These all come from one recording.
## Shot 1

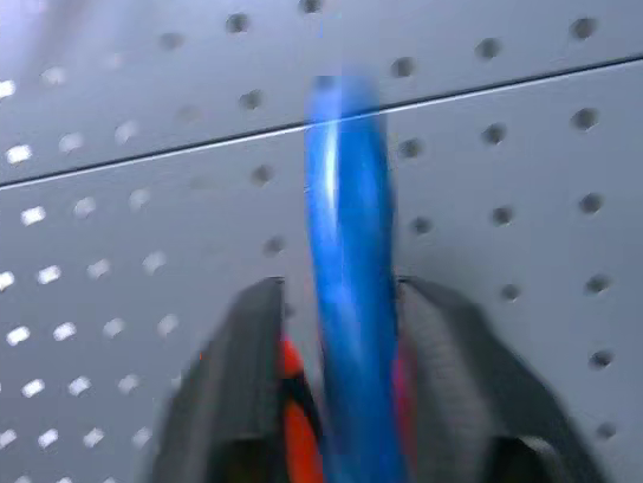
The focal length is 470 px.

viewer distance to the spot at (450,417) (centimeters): 7
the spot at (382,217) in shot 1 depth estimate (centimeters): 10
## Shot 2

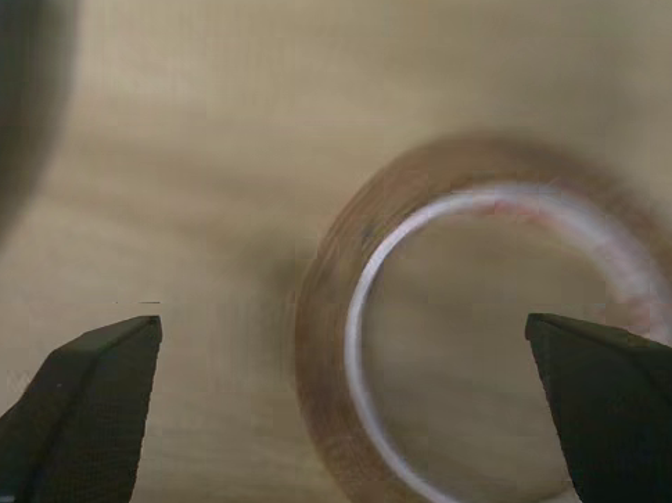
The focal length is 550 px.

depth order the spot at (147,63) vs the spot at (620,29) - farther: spot at (620,29)
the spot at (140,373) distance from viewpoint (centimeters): 9
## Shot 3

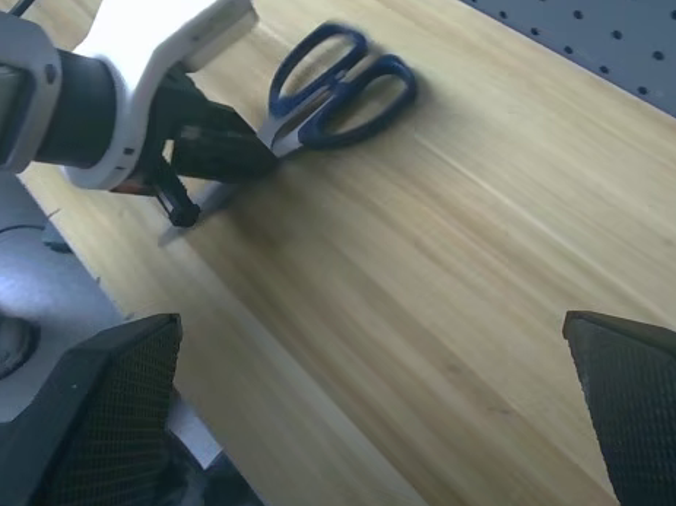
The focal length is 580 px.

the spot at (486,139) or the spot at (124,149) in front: spot at (124,149)
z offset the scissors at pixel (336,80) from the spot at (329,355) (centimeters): 7
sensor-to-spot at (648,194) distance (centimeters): 27
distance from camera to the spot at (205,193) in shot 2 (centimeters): 14
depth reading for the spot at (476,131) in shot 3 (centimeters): 30
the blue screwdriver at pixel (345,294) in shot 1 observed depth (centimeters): 9
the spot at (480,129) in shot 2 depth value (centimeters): 15
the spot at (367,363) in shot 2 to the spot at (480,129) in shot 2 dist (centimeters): 7
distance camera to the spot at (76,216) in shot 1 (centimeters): 16
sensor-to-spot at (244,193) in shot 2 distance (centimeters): 14
